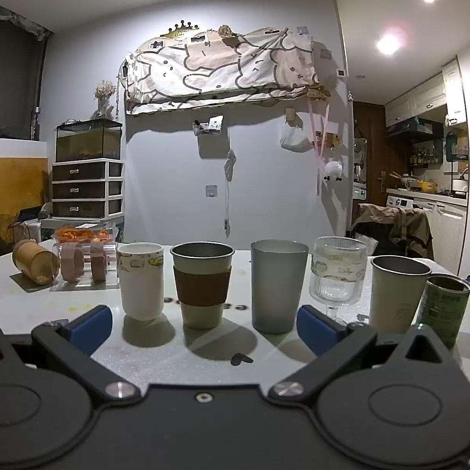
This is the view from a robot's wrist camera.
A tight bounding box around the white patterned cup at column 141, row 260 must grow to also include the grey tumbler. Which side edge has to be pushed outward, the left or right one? Right.
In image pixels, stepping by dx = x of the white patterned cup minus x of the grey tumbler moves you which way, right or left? Left.
